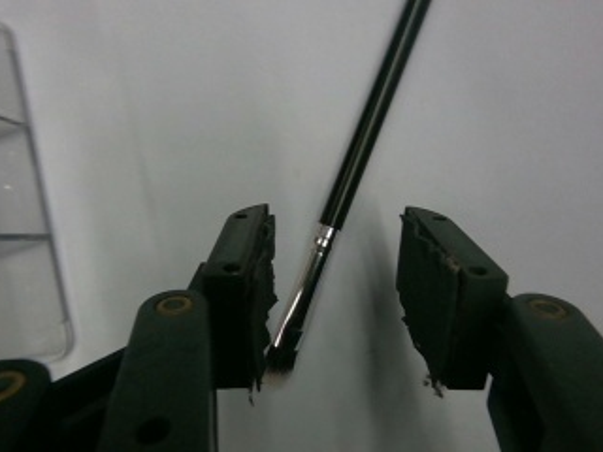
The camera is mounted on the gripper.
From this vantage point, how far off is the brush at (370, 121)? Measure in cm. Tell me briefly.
Maybe 12.7 cm.
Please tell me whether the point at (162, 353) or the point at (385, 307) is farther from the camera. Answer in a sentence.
The point at (385, 307), it's more distant.
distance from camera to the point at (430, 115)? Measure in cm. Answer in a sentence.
The point at (430, 115) sits about 12.8 cm away.
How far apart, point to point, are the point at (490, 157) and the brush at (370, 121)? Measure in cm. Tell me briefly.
Close to 3.8 cm.
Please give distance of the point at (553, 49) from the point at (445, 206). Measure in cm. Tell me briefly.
About 5.7 cm.
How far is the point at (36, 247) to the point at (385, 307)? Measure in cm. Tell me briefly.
approx 12.3 cm
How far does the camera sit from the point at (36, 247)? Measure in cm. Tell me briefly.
14.4 cm from the camera.
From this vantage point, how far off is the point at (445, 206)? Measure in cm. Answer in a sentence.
I'd estimate 12.6 cm.
